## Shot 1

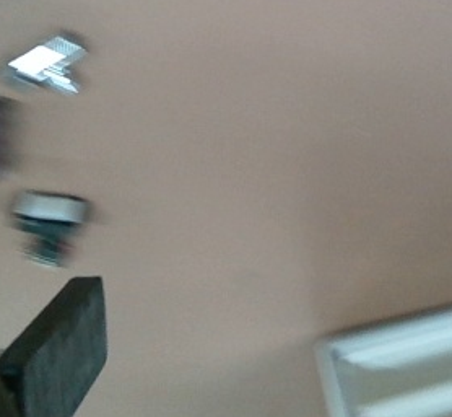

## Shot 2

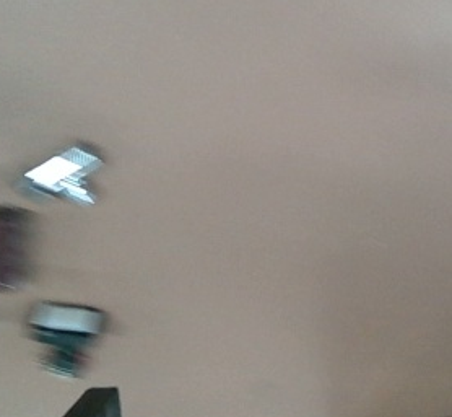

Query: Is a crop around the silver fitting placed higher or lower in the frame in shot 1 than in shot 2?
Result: higher
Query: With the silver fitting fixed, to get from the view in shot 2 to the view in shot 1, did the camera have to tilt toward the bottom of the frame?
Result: yes
